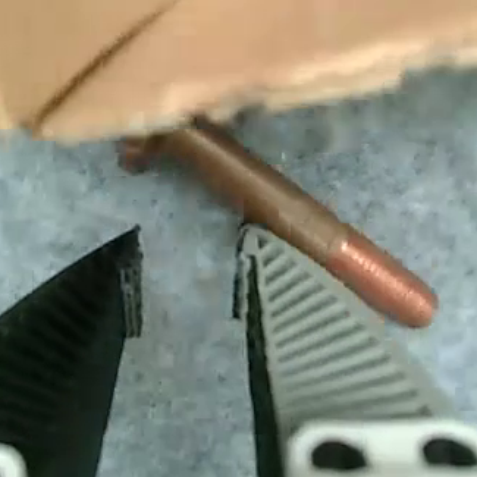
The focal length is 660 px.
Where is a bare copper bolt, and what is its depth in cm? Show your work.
Pixel: (272, 203)
Endpoints: (157, 135), (436, 300)
Size in pixels = sqrt((436 - 157)^2 + (300 - 135)^2) = 324 px
Real size ≈ 6.2 cm
Distance from the camera = focal length * real size / size in pixels = 660 * 6.2 / 324 = 12.6 cm
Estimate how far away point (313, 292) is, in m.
0.104
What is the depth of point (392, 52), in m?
0.063
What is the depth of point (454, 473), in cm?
7.1
